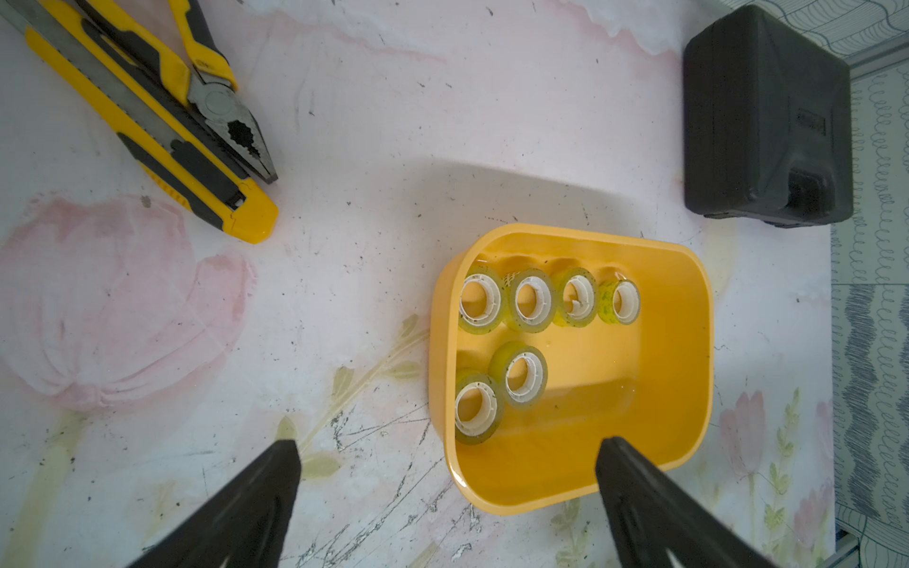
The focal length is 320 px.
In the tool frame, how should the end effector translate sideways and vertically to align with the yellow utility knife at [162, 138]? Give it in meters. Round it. left by 0.15 meters and up by 0.07 meters
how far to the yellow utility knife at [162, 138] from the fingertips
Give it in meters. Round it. about 0.20 meters
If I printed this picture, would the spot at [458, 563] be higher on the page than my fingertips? no
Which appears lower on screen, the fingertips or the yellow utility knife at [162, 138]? the fingertips
